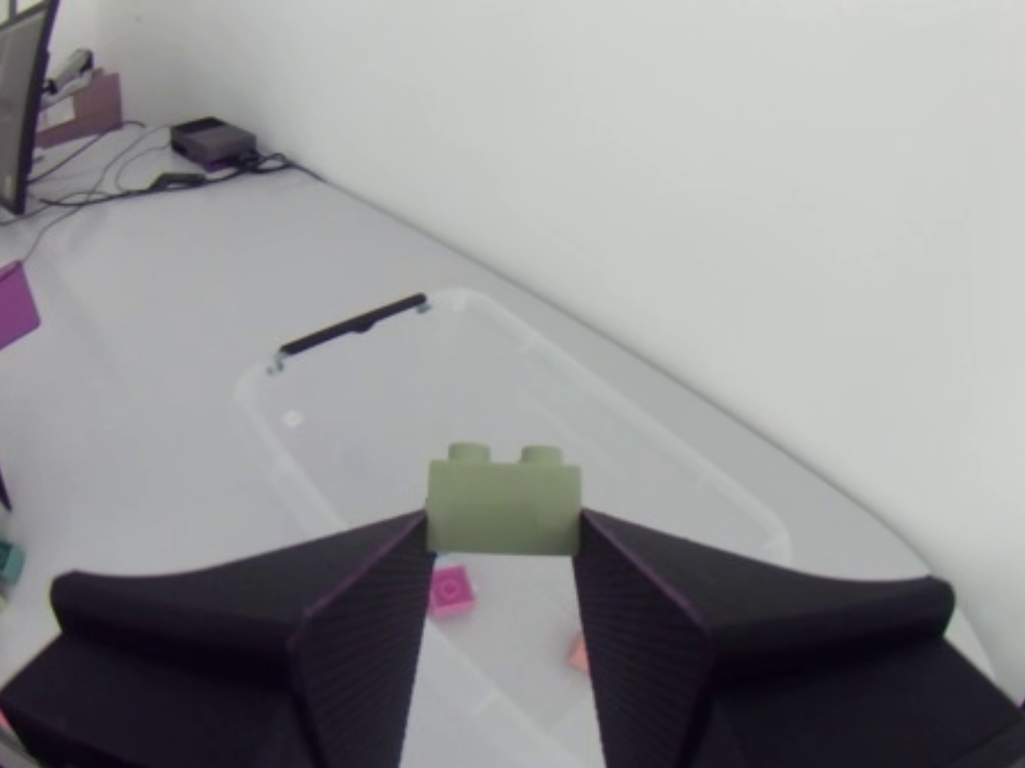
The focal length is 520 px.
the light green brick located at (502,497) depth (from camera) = 4.0 in
